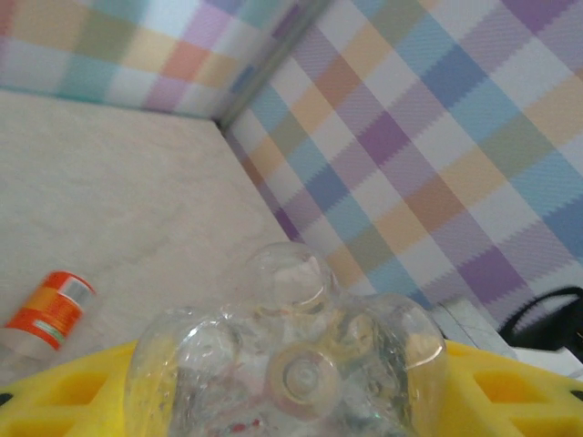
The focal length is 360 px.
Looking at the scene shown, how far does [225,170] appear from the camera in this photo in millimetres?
841

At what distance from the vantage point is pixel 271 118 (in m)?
0.929

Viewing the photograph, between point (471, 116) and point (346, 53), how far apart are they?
0.304 metres

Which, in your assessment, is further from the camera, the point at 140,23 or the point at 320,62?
the point at 320,62

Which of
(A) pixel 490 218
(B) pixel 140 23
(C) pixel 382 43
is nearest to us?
(B) pixel 140 23

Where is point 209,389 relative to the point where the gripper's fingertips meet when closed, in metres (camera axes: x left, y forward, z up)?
(0.015, -0.026, 0.004)

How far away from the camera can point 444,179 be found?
716mm

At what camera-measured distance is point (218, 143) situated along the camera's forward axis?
892mm

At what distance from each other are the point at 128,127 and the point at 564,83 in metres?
0.788

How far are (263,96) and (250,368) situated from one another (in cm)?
93.5

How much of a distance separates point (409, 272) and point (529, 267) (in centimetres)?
22.0

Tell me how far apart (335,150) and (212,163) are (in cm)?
28.7

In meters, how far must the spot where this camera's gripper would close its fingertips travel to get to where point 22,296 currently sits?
0.443

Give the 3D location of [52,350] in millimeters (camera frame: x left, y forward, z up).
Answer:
(237, 358, -132)

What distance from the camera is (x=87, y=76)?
65.4 centimetres

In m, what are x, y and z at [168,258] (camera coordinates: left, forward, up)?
(0.192, 0.581, -0.062)

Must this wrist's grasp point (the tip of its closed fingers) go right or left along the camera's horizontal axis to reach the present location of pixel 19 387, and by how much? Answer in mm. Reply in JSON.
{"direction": "left", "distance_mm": 50}

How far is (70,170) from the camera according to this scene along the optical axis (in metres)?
0.554

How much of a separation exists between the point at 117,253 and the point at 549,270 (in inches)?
28.82

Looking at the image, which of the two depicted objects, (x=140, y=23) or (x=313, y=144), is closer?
(x=140, y=23)

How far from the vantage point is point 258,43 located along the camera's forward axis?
83.2 cm

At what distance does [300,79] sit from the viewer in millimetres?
869

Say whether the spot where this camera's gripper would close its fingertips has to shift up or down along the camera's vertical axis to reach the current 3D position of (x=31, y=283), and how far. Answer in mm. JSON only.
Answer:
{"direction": "down", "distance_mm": 41}

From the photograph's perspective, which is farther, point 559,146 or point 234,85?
point 234,85

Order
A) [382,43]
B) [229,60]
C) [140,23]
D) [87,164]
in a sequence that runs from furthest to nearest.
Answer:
[229,60]
[382,43]
[140,23]
[87,164]

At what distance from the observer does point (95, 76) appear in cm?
66.3

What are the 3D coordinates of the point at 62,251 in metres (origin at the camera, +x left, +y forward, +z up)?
(0.297, 0.470, -0.042)
